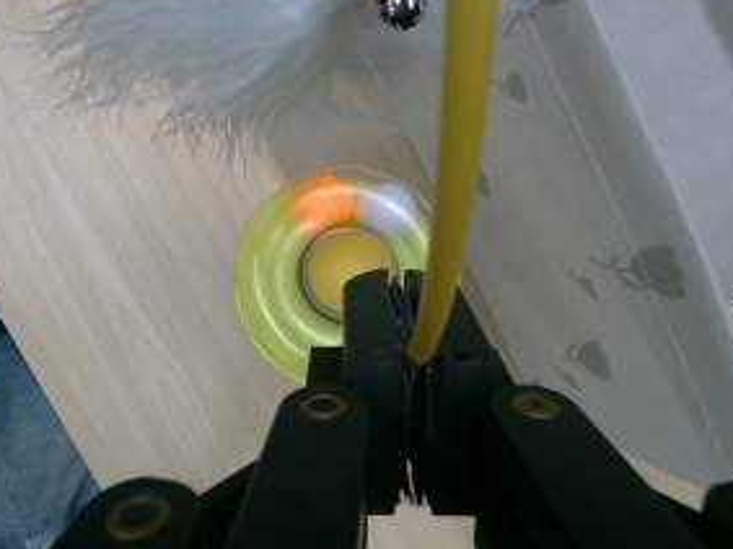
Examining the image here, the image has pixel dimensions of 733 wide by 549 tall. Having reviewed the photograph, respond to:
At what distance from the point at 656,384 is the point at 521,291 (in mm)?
93

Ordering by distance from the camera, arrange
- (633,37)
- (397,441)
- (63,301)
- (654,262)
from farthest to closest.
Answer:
(633,37), (63,301), (654,262), (397,441)

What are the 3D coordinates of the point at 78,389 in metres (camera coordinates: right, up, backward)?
(-0.174, -0.070, -0.331)

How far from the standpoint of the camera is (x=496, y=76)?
8.27 inches

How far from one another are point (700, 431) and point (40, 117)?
0.366 meters

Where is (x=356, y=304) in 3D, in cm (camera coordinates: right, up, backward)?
(-0.2, -0.6, -11.0)

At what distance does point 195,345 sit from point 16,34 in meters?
0.212

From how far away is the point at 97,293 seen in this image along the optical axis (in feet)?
1.086

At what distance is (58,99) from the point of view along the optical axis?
326mm

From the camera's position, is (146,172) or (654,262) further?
(146,172)

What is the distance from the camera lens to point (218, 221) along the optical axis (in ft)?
1.114

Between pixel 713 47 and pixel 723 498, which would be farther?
pixel 713 47

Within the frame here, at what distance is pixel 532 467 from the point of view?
0.063 meters

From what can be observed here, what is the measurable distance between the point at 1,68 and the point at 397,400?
35.3 centimetres

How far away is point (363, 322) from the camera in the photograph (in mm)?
97

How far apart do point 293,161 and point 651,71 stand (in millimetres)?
238

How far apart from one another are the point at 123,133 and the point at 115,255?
7.3 centimetres

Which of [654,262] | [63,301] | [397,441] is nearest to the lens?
[397,441]

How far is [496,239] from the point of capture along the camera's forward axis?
292mm

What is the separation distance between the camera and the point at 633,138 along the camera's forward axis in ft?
0.543

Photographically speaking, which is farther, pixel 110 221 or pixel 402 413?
pixel 110 221

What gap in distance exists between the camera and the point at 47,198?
0.326 m

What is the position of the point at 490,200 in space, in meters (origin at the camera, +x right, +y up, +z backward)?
(0.060, 0.036, -0.275)
